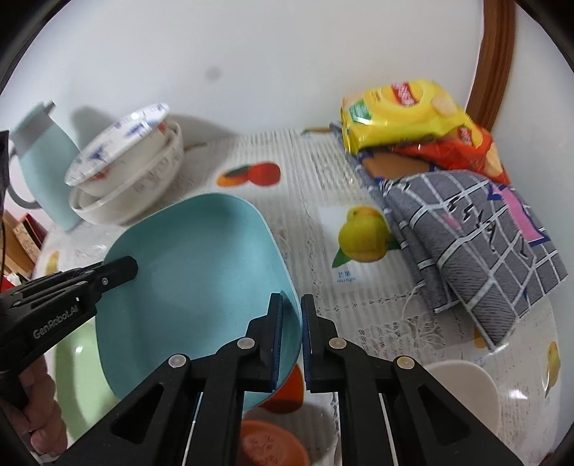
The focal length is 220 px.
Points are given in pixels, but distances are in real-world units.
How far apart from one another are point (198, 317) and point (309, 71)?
0.365 m

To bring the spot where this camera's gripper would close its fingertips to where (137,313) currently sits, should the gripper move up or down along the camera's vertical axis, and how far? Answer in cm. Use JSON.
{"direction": "down", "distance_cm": 1.9}

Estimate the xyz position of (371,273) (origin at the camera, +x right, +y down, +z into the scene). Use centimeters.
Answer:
(7.3, 2.6, 19.2)

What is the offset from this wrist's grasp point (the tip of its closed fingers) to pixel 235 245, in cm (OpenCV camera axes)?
(-4.3, -3.6, 3.4)

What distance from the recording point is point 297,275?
19.4 centimetres

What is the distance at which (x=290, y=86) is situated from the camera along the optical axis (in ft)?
0.954

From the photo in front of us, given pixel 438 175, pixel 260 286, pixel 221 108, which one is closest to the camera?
pixel 260 286

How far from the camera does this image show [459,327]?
14.9 cm

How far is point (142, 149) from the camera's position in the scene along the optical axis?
0.191 meters

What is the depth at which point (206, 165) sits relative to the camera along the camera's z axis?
29.5 centimetres

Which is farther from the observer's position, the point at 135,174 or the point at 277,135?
the point at 277,135

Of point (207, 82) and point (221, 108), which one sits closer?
point (207, 82)

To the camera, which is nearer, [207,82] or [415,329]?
[415,329]

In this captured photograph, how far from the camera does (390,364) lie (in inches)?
2.62

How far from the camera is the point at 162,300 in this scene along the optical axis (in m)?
0.150

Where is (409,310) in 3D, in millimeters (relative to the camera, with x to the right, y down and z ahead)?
(103, 58, 168)

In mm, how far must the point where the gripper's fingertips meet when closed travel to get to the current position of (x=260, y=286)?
31

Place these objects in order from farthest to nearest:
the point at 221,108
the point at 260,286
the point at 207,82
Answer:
the point at 221,108, the point at 207,82, the point at 260,286

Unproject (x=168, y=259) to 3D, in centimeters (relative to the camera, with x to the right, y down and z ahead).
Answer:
(-10.1, 1.2, 16.1)

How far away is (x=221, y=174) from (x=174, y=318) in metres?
0.201

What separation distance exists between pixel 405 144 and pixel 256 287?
0.890ft

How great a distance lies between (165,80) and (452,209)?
43.2 centimetres

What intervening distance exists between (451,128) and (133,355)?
1.320ft

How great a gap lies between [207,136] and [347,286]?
1.109 feet

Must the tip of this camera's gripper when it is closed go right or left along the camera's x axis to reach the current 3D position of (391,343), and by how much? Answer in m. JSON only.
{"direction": "right", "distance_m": 0.080}

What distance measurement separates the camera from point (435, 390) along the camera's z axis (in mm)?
48

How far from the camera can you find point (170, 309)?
14.9 cm
